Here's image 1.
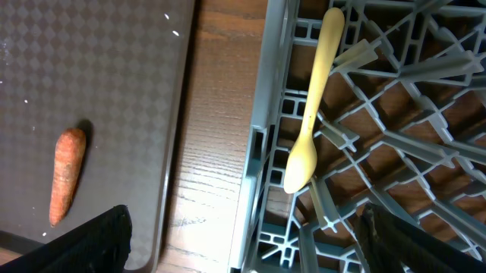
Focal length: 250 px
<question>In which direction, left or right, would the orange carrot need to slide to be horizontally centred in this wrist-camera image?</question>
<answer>Right.</answer>
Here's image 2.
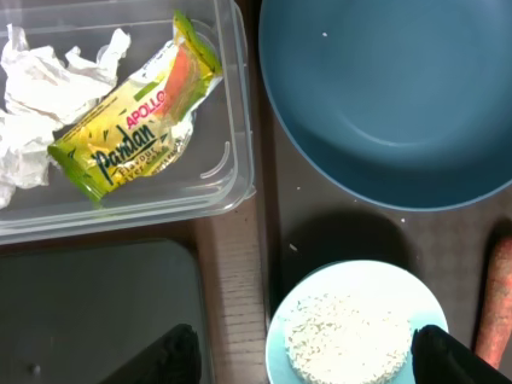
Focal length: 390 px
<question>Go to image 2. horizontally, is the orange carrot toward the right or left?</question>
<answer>Right.</answer>
